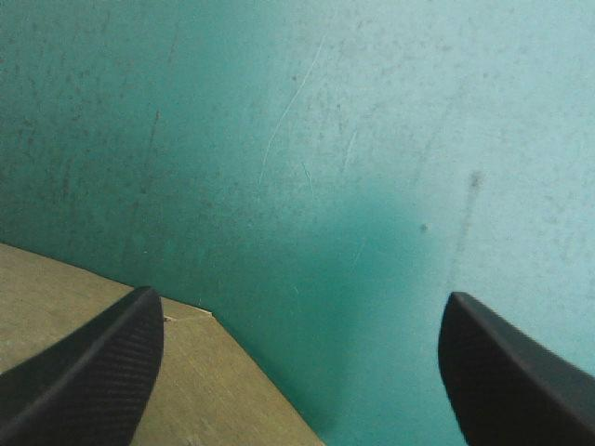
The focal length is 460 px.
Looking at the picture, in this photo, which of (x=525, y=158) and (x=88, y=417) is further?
(x=525, y=158)

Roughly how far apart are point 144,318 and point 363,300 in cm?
18.1

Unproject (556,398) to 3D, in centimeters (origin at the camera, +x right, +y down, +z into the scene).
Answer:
(4.1, 3.1, 7.4)

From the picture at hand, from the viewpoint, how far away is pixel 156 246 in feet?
0.95

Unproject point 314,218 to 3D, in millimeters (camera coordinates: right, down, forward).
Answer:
(11, 10, 273)

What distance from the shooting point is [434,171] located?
26.0 centimetres

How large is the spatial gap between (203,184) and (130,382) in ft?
0.62

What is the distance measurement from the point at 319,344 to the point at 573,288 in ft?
0.47

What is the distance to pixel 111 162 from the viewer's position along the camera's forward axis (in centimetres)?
29.4

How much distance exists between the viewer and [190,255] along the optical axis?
0.943ft

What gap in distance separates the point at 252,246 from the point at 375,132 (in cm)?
10.0

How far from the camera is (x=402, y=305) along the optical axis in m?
0.27

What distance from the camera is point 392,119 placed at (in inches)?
10.35

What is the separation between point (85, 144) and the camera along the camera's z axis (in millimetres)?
296

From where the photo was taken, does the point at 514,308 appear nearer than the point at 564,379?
No

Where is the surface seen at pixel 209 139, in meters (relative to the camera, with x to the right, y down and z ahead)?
(-0.053, -0.038, 0.282)

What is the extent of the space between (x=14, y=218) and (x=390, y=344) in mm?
255

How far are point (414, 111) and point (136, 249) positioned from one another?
0.19 metres

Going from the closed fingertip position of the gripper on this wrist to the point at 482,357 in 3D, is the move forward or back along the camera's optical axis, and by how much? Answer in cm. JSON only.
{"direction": "back", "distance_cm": 2.4}

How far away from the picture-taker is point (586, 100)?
0.25m

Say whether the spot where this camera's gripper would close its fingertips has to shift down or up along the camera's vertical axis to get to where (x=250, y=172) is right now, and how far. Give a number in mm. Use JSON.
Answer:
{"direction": "up", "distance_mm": 50}

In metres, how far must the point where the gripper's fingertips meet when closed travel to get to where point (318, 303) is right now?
0.15

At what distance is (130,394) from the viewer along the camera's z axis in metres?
0.10

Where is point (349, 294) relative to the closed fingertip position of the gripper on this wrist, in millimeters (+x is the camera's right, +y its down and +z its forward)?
(30, 23, 149)
